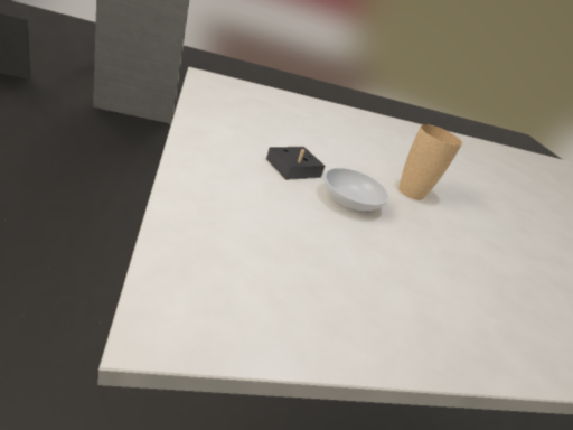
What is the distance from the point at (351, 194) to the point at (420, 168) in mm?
165
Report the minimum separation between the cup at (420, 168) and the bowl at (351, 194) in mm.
91
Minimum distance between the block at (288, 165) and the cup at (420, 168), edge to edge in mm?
191
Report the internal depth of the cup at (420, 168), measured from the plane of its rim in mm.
148
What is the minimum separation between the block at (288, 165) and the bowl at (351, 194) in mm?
21
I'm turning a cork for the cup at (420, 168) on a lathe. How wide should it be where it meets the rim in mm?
93
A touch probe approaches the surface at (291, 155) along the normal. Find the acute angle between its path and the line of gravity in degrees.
1
